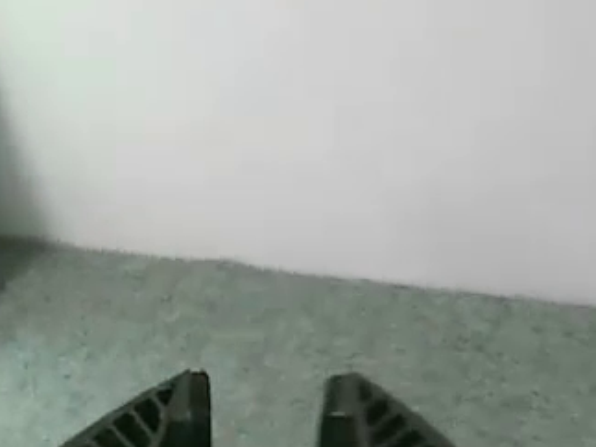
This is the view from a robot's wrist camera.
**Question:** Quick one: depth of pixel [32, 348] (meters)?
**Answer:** 0.571

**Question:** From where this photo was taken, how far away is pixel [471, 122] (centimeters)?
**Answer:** 49.7

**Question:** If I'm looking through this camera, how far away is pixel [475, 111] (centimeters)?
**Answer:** 49.1

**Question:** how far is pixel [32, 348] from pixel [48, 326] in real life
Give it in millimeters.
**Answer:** 22

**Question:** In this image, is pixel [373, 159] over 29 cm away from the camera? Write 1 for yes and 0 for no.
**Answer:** 1

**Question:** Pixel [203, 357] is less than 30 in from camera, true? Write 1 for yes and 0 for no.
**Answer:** 1

